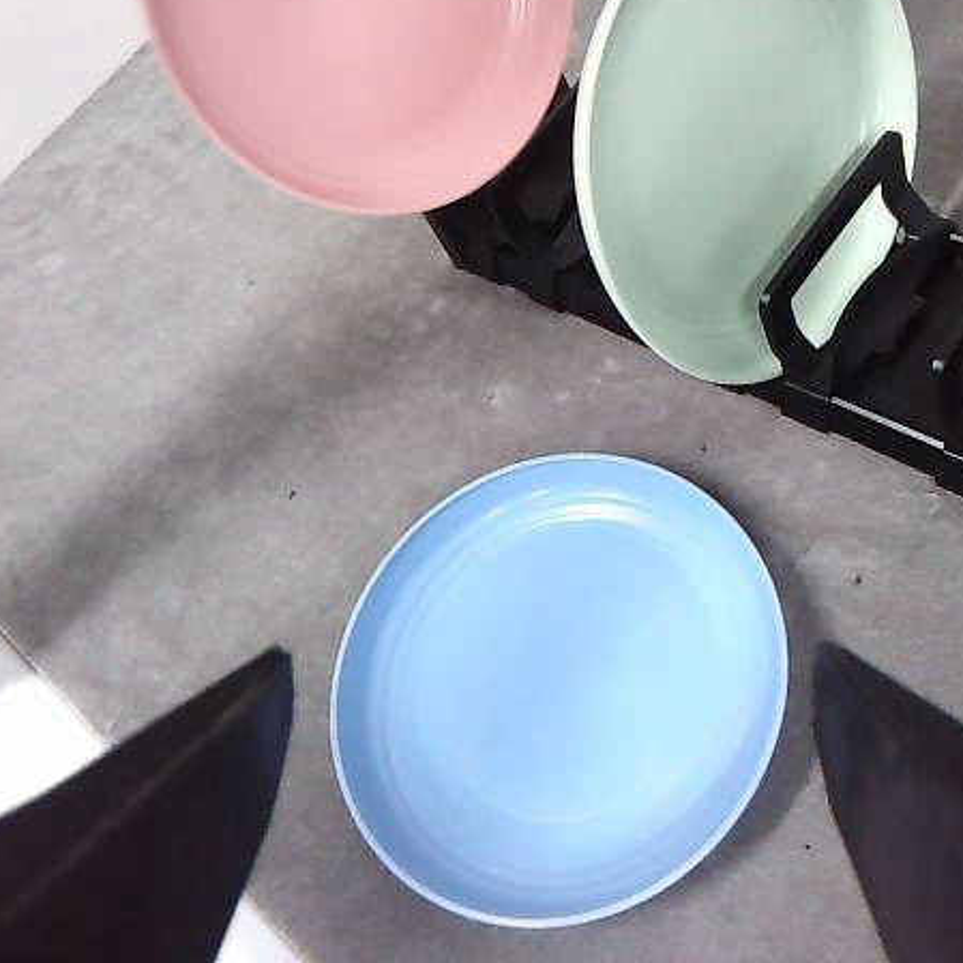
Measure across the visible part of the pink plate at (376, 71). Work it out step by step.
Physical size ≈ 16.0 cm
Opposite edges: (172, 73), (558, 73)
Apparent size = 558 - 172 = 386 px
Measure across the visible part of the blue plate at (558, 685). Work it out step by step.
Physical size ≈ 19.2 cm
Opposite edges: (333, 690), (783, 690)
Apparent size = 783 - 333 = 450 px
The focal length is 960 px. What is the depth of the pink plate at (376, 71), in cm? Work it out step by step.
Depth = focal length × physical size / apparent size = 960 × 16.0 / 386 = 39.8 cm
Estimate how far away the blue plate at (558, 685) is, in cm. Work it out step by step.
Depth = focal length × physical size / apparent size = 960 × 19.2 / 450 = 41.0 cm
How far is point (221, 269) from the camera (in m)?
0.659
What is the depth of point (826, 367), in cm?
43.4
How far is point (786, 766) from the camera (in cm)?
37.6
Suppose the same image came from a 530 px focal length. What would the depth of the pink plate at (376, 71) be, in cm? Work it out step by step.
Depth = focal length × physical size / apparent size = 530 × 16.0 / 386 = 22.0 cm
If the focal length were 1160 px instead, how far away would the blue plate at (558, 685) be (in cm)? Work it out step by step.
Depth = focal length × physical size / apparent size = 1160 × 19.2 / 450 = 49.5 cm
